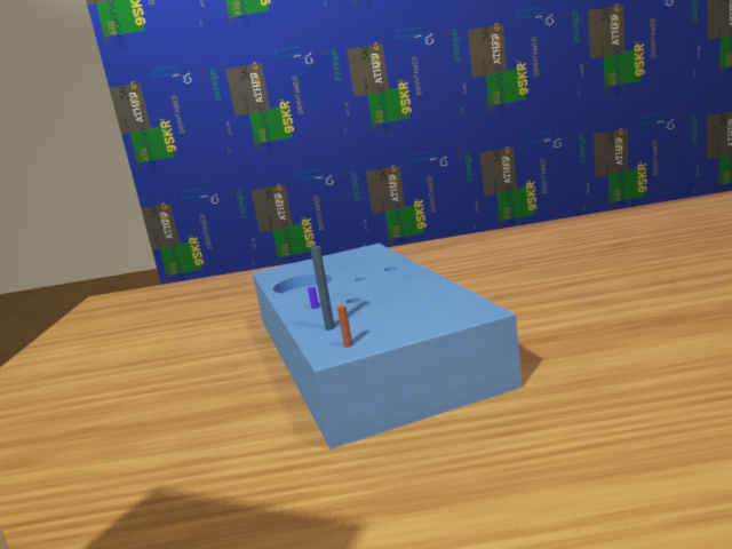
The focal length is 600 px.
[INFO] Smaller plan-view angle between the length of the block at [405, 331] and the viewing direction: 16°
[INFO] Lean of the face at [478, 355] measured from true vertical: 0°
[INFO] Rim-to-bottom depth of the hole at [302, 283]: 0.8cm
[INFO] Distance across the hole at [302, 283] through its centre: 4.0cm
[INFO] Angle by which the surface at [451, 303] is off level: 0°
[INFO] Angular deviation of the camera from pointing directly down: 74°
